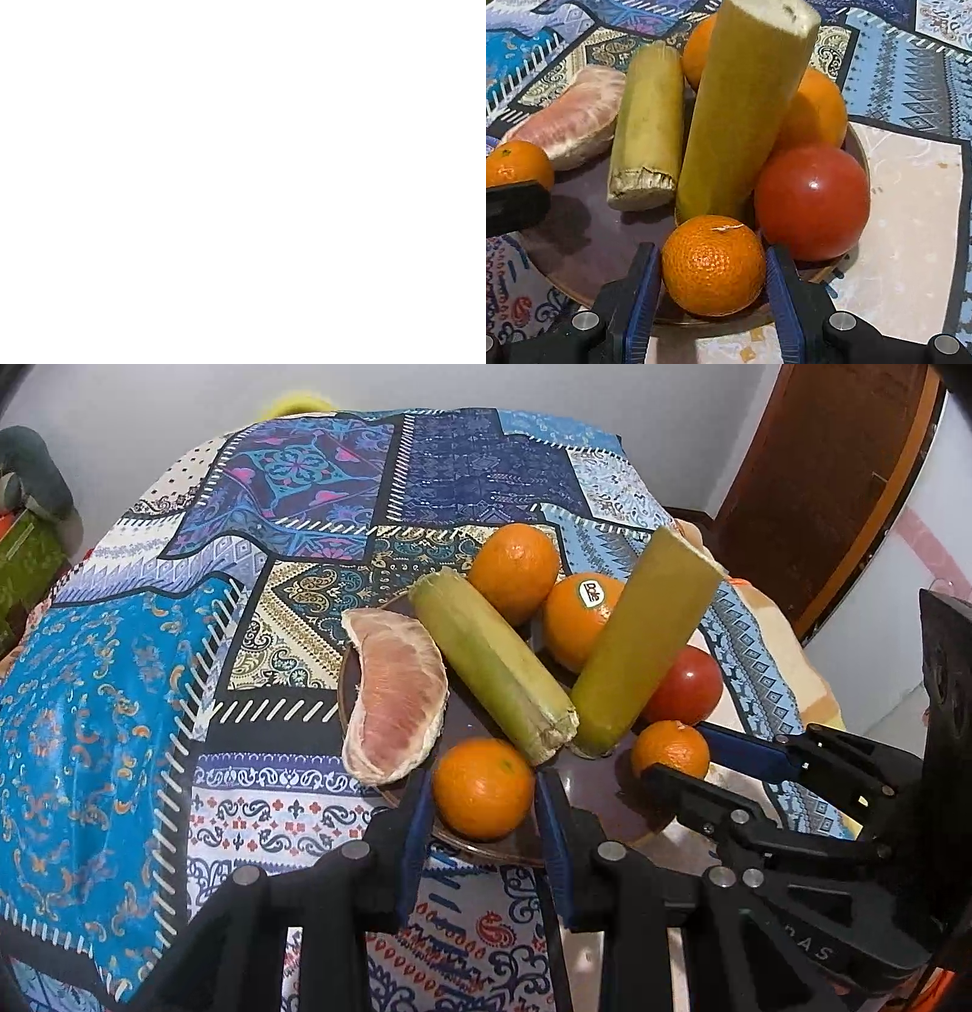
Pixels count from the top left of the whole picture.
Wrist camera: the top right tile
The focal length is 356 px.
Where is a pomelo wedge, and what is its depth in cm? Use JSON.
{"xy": [571, 126], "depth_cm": 18.8}
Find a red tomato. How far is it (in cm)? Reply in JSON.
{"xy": [812, 198], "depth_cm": 12.4}
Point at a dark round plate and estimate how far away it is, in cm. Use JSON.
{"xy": [582, 225], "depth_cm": 17.3}
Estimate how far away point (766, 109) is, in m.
0.116
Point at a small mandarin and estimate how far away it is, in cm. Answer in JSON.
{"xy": [713, 265], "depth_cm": 11.0}
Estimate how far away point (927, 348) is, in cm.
6.4
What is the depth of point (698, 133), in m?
0.137
